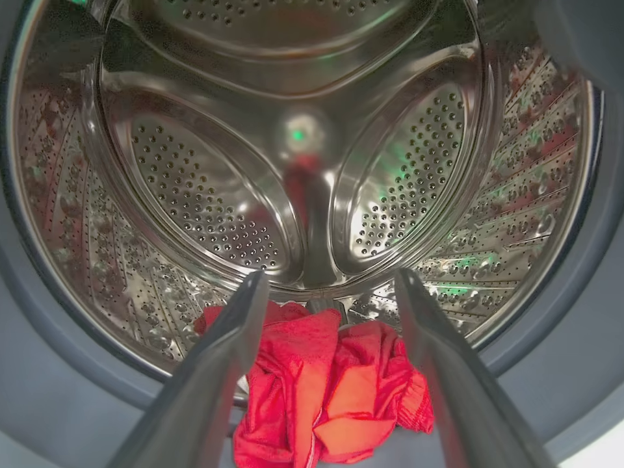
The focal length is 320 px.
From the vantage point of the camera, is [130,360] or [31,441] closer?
[31,441]

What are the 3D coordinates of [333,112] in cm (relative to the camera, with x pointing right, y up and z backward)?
(2.6, 14.4, -38.2)

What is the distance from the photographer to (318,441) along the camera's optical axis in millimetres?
186

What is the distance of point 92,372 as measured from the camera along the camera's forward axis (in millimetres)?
197

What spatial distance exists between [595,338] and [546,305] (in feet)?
0.093

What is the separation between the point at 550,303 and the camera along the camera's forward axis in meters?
0.154

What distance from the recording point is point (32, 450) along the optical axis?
0.140 m

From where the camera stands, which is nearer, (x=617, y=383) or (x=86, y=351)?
(x=617, y=383)

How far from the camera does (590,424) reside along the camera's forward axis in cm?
13.1

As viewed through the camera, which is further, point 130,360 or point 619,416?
point 130,360

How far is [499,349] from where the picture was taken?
0.177 metres

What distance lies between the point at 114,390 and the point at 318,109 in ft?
1.120

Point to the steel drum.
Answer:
(206,189)

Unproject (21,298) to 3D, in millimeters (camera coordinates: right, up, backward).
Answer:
(-165, -37, -181)

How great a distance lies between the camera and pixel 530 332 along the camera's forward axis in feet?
0.529

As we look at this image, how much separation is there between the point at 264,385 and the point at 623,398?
0.189 m

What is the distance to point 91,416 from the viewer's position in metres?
0.176

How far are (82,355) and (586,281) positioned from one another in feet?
0.946
